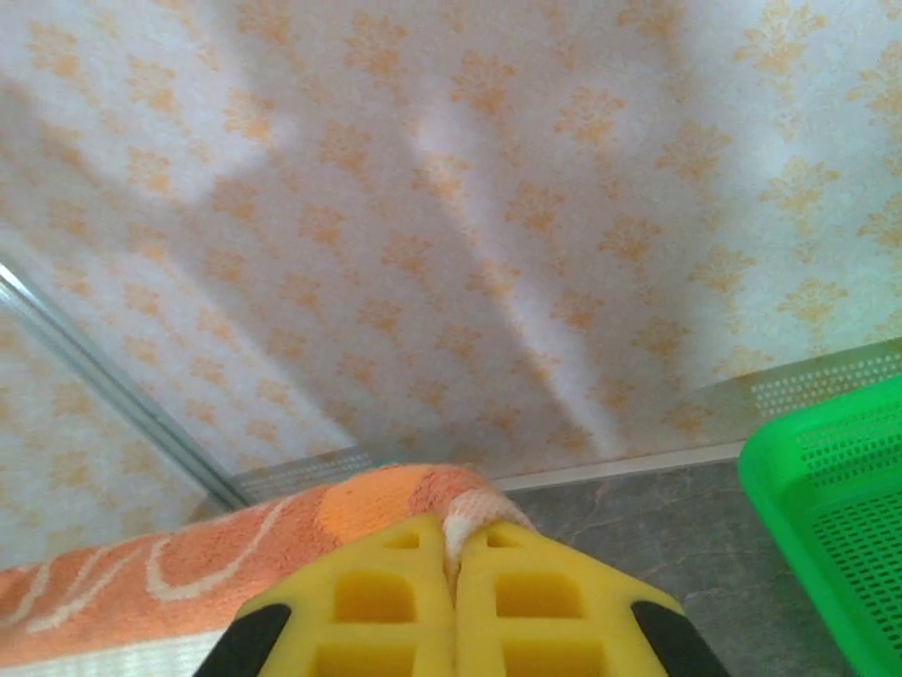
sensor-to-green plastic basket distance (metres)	0.526
